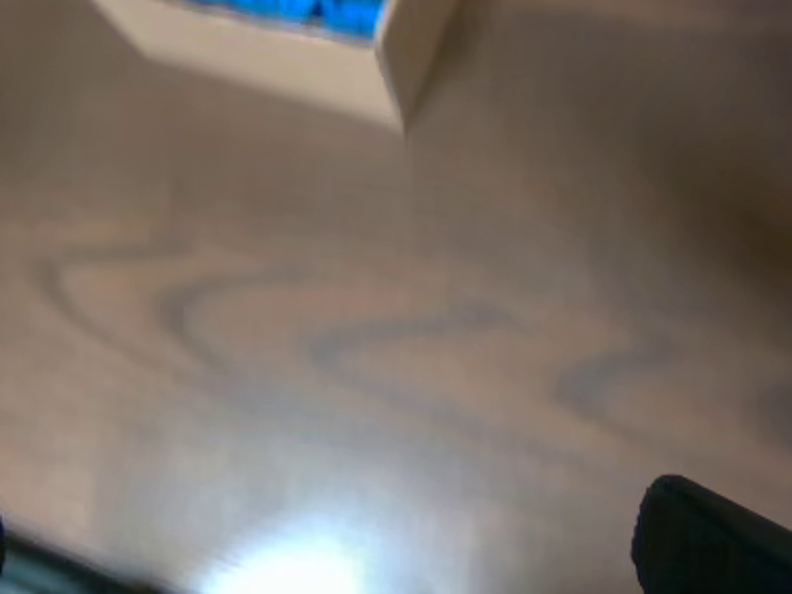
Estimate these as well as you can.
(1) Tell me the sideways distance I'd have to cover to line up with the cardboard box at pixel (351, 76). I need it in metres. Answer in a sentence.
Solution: The arm's lateral step to align the jaws with the cardboard box at pixel (351, 76) is 0.019 metres to the right.
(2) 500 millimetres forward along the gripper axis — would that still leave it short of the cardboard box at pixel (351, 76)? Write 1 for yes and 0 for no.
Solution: 0
